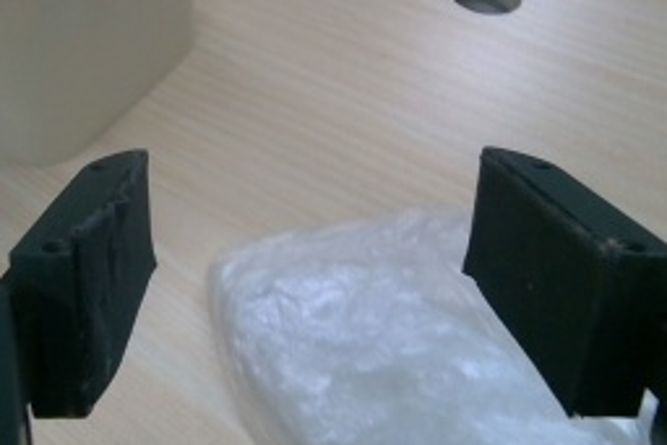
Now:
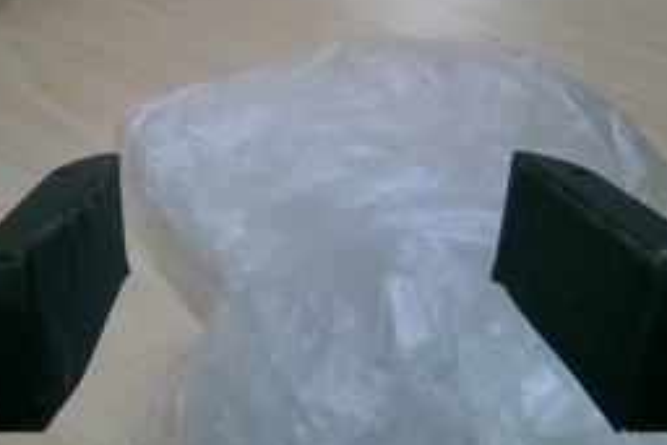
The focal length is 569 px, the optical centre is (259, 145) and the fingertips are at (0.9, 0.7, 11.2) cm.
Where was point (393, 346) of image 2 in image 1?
out of view
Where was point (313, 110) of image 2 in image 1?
[397, 277]
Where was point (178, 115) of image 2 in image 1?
[268, 268]
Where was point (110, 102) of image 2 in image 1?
[201, 240]
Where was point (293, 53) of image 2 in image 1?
[372, 198]
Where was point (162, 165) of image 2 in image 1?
[252, 319]
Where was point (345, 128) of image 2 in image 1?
[426, 301]
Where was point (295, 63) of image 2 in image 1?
[380, 226]
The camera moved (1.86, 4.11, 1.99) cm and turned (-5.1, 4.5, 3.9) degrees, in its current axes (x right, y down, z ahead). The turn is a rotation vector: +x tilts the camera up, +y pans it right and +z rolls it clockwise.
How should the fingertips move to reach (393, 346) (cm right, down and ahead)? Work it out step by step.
Match in image 1: out of view, so can't triangulate
Estimated depth ≈ 14.8 cm
Right of the camera = (x - centre x) × depth / focal length = (393 - 259) × 14.8 / 569 = 3.5 cm
Down from the camera = (y - centre y) × depth / focal length = (346 - 145) × 14.8 / 569 = 5.2 cm
From the fingertips = (right, down, depth) - fingertips = (3.5, 5.2, 14.8) - (0.9, 0.7, 11.2) = (2.6, 4.5, 3.6) cm
If I closed now, would that point be between the fingertips? no
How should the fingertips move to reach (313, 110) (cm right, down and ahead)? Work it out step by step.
Match in image 1: (397, 277)
Lens distortion: small
Without the rotation = (397, 277) rotated by (5.1, -4.5, -3.9) degrees = (355, 215)
Disparity in y = 215 - 110 = 105 px
Pixels from centre = 215 - 145 = 70 px
Depth = (focal length × move down - pixels from centre × move ahead) / disparity = (569 × 4.11 - 70 × 1.99) / 105 = (2338.59 - 139.3) / 105 = 2199.29 / 105 = 20.9 cm
Right of the camera = (x - centre x) × depth / focal length = (313 - 259) × 20.9 / 569 = 2.0 cm
Down from the camera = (y - centre y) × depth / focal length = (110 - 145) × 20.9 / 569 = -1.3 cm
From the fingertips = (right, down, depth) - fingertips = (2.0, -1.3, 20.9) - (0.9, 0.7, 11.2) = (1.1, -2.0, 9.7) cm
If I closed now, would that point be between the fingertips? no
